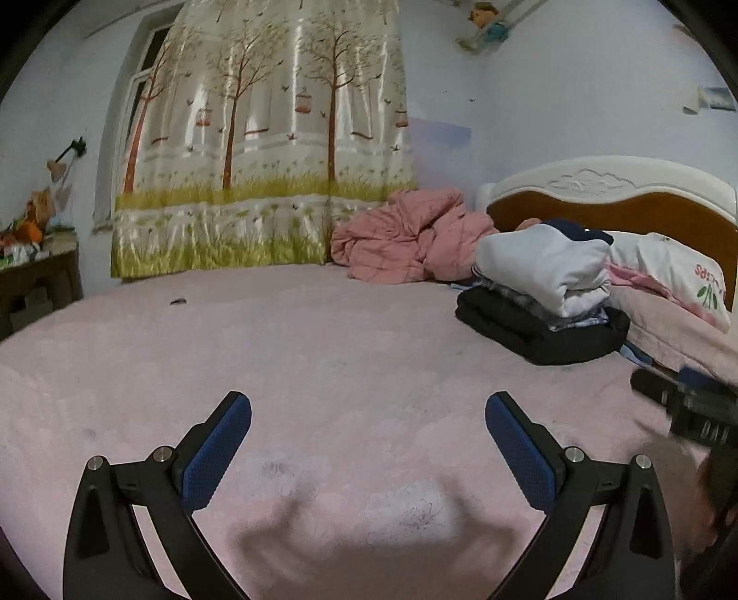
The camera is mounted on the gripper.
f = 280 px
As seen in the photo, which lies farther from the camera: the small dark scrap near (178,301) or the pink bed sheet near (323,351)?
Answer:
The small dark scrap, by depth.
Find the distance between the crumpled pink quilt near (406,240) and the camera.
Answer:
Approximately 103.5 centimeters.
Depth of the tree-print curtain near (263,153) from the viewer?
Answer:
Close to 108.0 centimeters.
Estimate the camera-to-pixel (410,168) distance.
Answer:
The depth is 130.0 centimeters.
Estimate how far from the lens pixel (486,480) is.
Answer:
Roughly 18.4 centimeters from the viewpoint.
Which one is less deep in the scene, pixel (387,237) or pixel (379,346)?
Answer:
Pixel (379,346), I think.
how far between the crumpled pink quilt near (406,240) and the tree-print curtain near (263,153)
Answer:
Approximately 76.9 centimeters.
